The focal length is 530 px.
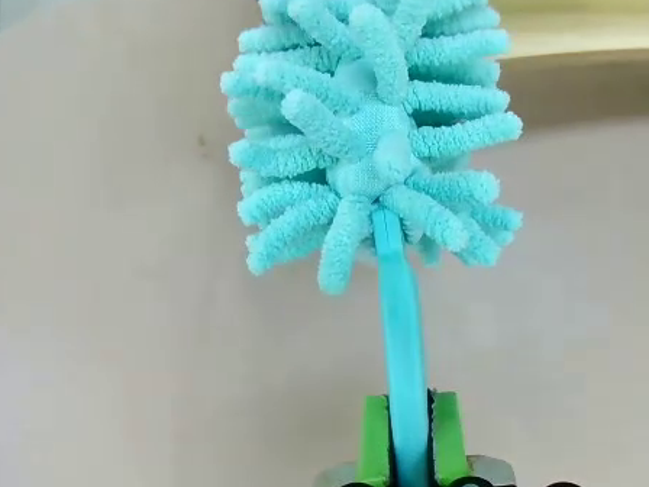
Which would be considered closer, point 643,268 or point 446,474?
point 446,474

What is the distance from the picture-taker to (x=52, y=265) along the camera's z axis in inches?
14.76

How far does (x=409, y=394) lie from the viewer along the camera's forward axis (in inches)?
5.10

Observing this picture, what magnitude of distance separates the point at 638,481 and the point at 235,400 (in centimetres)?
31.1

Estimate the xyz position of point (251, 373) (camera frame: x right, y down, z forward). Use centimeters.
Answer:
(-5.1, 8.9, 35.4)

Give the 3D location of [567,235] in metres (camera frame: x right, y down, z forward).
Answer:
(0.172, -0.008, 0.347)

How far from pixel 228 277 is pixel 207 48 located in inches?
6.96

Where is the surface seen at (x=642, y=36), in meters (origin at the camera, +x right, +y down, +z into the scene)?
(0.144, -0.099, 0.199)

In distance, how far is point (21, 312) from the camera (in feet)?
1.23

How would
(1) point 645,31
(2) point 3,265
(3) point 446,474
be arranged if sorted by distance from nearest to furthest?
(3) point 446,474, (1) point 645,31, (2) point 3,265

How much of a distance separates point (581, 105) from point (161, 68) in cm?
32.2

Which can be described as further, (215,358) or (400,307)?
(215,358)

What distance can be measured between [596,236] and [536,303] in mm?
68

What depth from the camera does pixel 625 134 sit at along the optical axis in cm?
35.1

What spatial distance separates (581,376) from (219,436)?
0.26 m

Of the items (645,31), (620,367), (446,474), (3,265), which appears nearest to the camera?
(446,474)

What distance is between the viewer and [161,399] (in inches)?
14.07

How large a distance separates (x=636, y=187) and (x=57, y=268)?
447 mm

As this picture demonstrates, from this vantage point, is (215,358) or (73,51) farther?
(73,51)

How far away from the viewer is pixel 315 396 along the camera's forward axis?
13.75 inches

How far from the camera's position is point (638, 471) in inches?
12.67

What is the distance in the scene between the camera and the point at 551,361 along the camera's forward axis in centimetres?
33.8

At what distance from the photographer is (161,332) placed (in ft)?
1.19
